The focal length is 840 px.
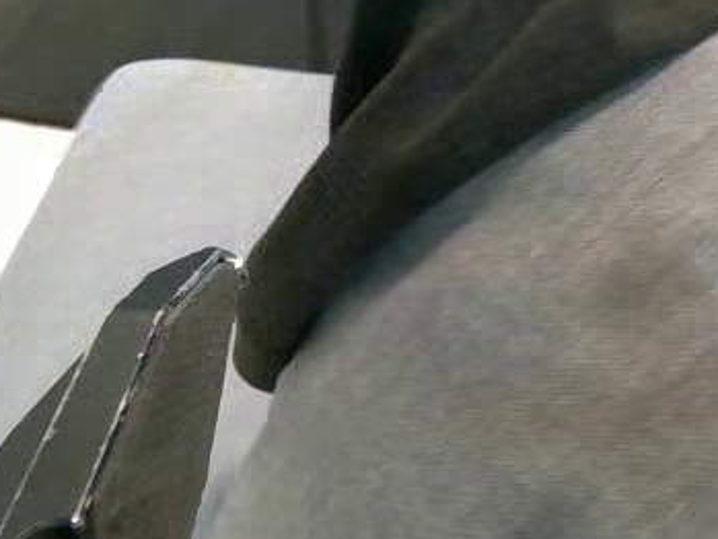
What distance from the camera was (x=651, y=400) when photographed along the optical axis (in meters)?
0.157

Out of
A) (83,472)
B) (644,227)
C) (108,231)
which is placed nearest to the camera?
(83,472)

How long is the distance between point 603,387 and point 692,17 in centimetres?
7.8

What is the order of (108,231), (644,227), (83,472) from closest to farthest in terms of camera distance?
(83,472), (644,227), (108,231)

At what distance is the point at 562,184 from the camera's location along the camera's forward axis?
0.173m

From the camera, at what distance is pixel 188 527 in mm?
91

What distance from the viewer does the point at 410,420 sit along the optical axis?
194 mm

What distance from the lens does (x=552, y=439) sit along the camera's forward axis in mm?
168

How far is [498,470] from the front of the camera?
0.576 feet

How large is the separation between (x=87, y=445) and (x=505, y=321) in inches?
4.49

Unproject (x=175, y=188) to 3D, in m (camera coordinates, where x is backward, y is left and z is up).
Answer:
(-0.718, 0.154, 0.070)

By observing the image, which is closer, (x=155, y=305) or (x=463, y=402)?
(x=155, y=305)

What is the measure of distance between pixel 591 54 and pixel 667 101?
19mm

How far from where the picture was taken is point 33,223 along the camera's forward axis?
2.283 ft

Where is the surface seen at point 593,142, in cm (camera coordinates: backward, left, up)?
(-17.1, -5.0, 2.7)

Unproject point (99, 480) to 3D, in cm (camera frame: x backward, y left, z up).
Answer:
(-7.6, 2.2, -1.8)

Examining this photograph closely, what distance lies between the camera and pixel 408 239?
207 millimetres

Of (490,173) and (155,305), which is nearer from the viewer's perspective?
(155,305)

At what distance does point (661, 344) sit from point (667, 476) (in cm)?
2.4

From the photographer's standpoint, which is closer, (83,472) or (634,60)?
(83,472)

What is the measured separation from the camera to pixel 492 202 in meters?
0.185

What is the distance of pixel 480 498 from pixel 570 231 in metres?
0.059

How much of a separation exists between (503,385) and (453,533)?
34 mm
